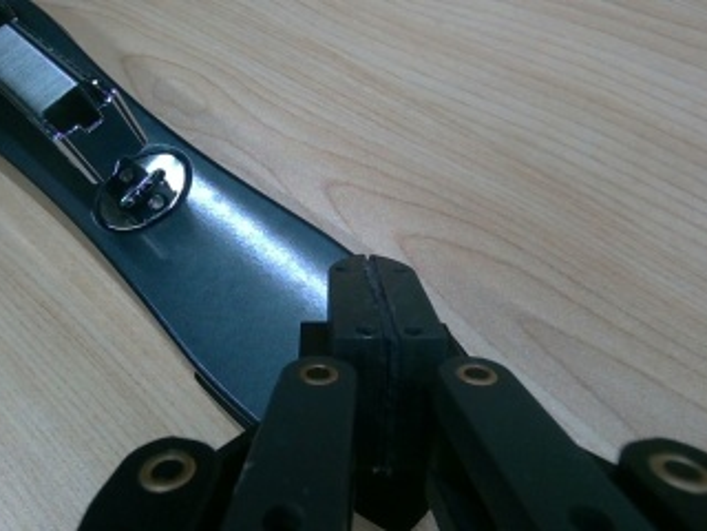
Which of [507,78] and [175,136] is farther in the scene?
[507,78]

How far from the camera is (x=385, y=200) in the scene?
0.14 meters

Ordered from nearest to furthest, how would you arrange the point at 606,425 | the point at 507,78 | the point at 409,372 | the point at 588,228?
the point at 409,372, the point at 606,425, the point at 588,228, the point at 507,78

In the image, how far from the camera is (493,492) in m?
0.05

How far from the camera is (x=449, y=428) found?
0.07 m

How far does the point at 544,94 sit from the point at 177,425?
14.9 cm

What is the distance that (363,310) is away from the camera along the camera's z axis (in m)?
0.08

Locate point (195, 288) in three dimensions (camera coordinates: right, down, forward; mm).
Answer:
(-41, 6, 122)

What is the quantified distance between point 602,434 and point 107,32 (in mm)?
212

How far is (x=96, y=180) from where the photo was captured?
0.12 meters

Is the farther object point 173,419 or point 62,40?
point 62,40

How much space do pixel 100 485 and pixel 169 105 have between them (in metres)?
0.12

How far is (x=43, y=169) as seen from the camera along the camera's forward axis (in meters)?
0.14

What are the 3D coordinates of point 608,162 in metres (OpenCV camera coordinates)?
(0.076, -0.031, 0.147)

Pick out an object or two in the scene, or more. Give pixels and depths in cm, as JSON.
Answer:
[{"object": "small anvil plate", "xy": [144, 189], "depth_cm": 13.0}]

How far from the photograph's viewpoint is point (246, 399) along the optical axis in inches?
3.73

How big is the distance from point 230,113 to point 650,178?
13.2 centimetres

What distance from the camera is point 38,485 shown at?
0.376ft
